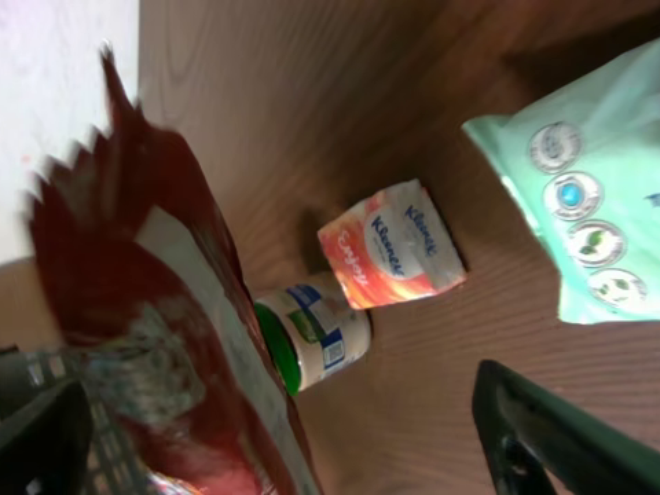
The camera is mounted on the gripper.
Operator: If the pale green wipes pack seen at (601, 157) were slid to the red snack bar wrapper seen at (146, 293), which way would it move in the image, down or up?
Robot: down
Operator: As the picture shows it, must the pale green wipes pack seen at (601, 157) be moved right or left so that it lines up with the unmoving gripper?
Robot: left
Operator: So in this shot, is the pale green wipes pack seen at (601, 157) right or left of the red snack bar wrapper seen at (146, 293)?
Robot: right
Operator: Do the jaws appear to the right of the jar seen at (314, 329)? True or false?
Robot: False.
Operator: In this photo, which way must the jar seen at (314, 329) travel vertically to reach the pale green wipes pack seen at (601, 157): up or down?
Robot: up
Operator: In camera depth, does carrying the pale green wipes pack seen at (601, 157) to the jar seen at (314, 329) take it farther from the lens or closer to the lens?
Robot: farther
